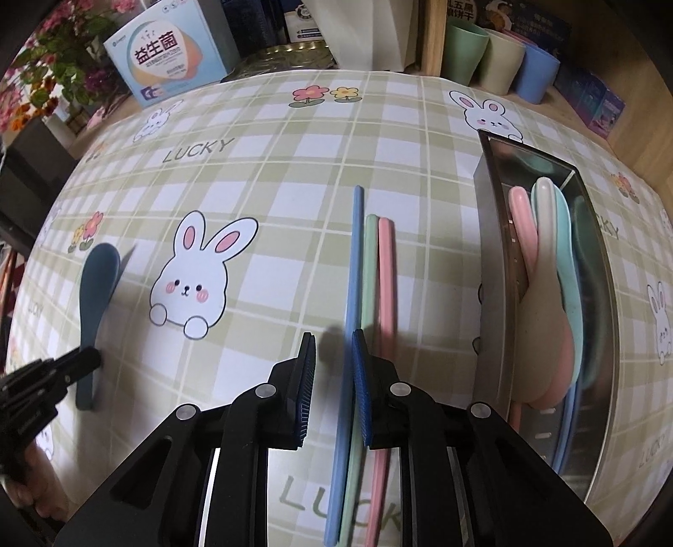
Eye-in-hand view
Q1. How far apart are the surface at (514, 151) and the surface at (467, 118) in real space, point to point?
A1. About 10.1cm

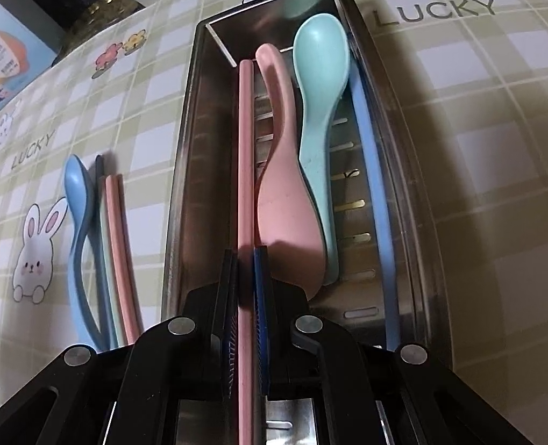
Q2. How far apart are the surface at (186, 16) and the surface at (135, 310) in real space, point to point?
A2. About 26.8cm

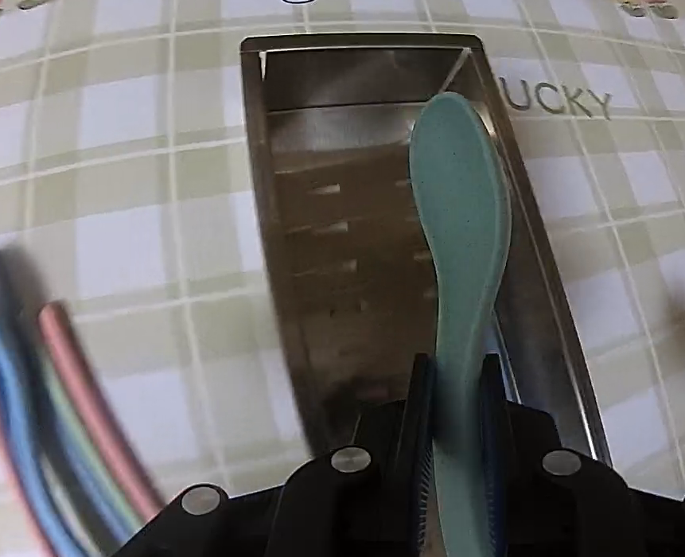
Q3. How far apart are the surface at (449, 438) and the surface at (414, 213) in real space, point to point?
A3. About 10.9cm

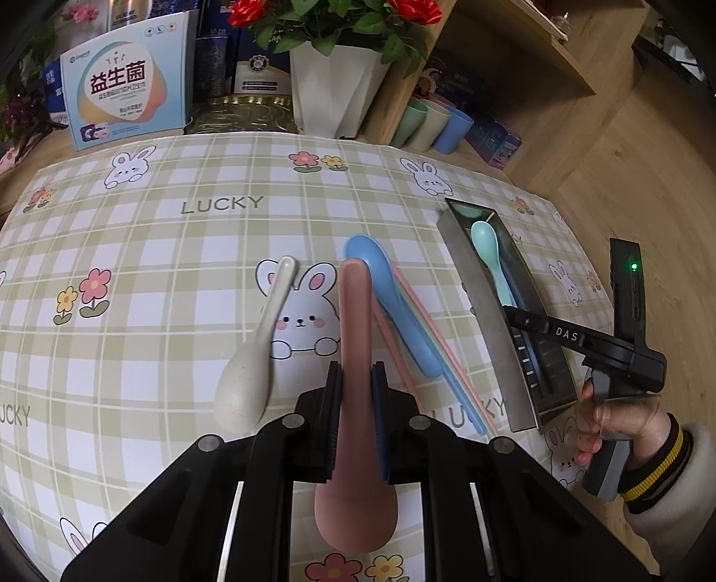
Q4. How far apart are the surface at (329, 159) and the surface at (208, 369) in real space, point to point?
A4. About 31.5cm

